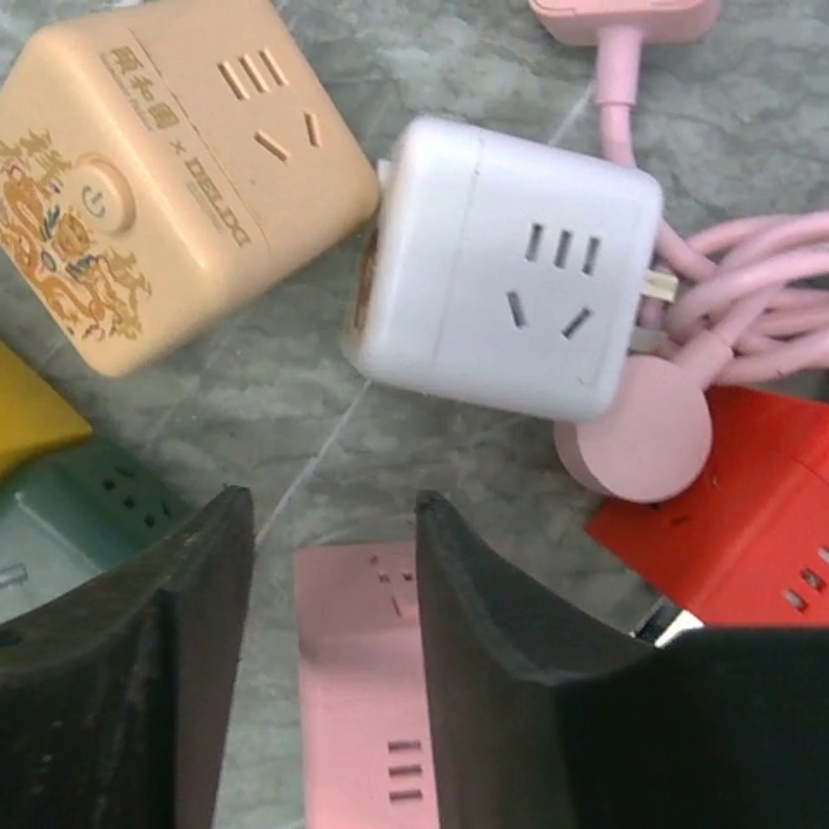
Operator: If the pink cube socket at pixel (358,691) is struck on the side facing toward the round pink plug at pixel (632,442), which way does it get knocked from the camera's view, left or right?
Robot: left
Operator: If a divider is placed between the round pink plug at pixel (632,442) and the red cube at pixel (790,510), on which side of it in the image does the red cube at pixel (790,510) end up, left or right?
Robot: right
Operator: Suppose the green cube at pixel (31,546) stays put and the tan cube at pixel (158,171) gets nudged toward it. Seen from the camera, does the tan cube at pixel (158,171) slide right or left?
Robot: left
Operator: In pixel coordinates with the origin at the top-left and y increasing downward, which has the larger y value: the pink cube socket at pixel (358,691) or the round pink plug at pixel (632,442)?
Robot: the pink cube socket
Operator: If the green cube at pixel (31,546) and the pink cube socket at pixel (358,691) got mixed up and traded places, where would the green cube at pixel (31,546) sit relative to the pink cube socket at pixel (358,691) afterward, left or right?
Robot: right
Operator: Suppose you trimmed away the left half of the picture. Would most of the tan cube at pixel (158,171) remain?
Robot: no
